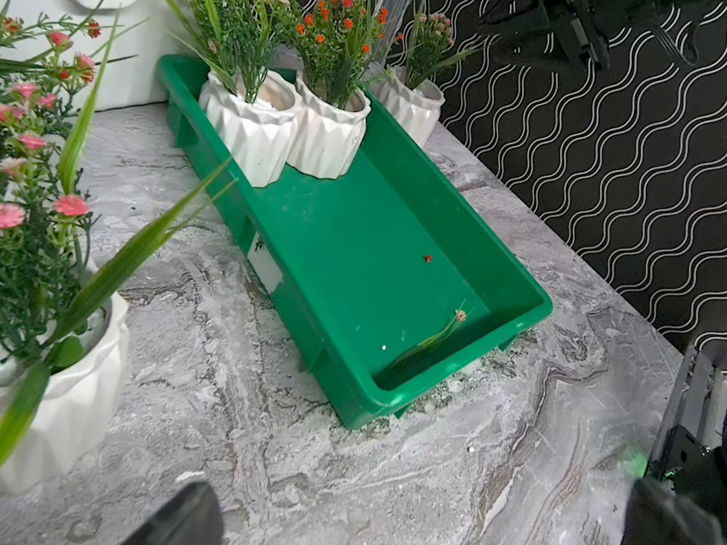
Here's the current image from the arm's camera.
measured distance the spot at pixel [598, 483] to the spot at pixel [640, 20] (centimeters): 37.9
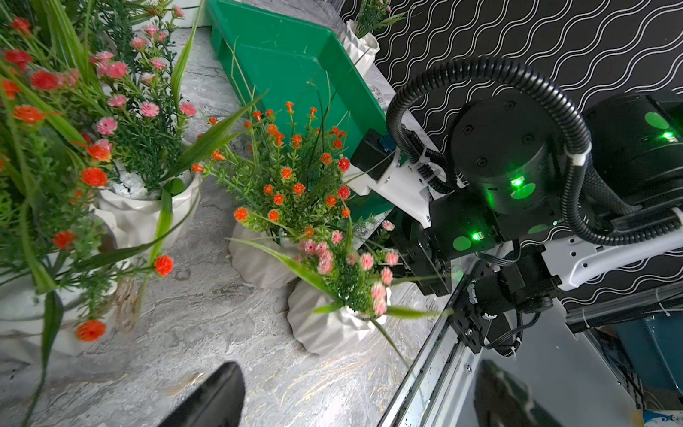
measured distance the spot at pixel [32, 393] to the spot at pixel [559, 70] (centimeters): 82.8
